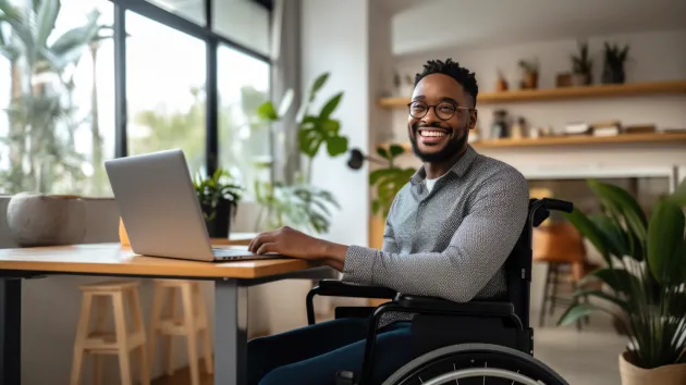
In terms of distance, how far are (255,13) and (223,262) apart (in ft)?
13.9

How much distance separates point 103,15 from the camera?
11.2 ft

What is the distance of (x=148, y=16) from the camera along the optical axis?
3822 millimetres

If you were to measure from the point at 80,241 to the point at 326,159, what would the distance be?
130 inches

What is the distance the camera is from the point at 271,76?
543 centimetres

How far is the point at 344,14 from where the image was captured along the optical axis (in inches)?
216

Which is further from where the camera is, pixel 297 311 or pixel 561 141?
pixel 561 141

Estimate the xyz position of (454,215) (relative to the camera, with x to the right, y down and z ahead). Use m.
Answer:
(0.26, 0.05, 1.55)

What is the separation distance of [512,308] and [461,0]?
14.6 ft

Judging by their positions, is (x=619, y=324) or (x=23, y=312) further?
(x=619, y=324)

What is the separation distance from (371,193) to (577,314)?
3.15 meters

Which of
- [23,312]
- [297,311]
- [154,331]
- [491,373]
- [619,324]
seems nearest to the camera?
[491,373]

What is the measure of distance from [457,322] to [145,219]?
71cm

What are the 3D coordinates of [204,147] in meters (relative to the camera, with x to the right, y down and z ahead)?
(-0.94, -0.31, 4.53)

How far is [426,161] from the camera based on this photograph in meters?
1.70

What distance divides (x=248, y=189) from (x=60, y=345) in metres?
2.31

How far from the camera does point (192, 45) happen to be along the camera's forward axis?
4.38 metres

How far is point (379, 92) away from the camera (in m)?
5.74

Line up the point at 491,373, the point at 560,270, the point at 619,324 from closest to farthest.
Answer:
the point at 491,373
the point at 619,324
the point at 560,270

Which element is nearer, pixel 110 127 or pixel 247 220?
pixel 110 127

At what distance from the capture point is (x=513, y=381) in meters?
1.30

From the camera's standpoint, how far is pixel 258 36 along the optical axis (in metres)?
5.30

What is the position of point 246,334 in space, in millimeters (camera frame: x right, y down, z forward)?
(-189, 279, 1312)
